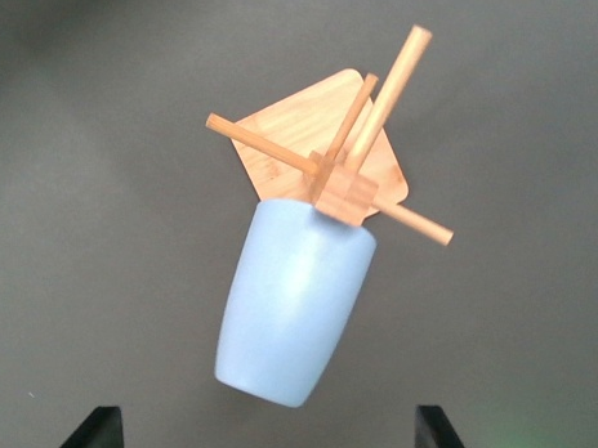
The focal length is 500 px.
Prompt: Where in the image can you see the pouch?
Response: not in the image

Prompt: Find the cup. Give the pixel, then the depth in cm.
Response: (295, 304), 26.7 cm

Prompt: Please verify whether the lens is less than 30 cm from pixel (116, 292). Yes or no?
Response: no

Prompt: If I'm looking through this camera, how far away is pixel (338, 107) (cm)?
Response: 57.8 cm

